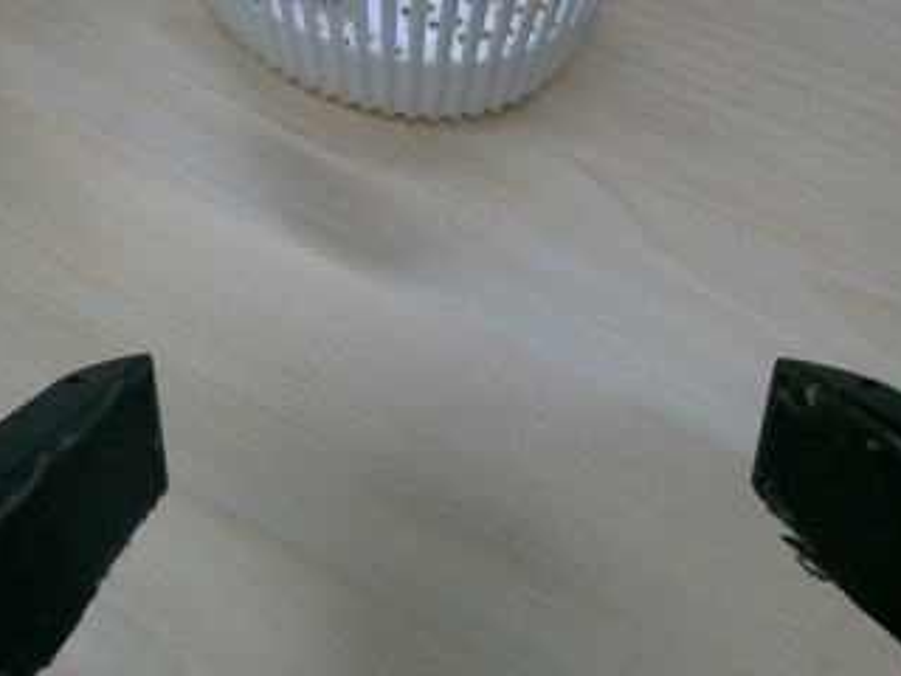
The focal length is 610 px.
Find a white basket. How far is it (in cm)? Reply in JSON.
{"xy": [474, 57], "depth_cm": 18.2}
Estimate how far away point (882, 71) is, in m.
0.229
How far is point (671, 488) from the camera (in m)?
0.176
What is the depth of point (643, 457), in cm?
17.9
